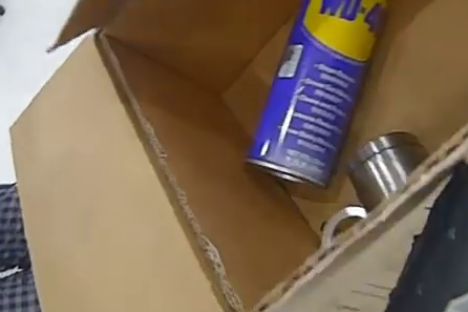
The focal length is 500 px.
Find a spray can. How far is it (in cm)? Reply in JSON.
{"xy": [318, 83], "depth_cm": 36.8}
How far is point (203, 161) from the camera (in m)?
0.363
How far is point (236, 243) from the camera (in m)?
0.305
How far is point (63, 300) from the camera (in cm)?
32.9
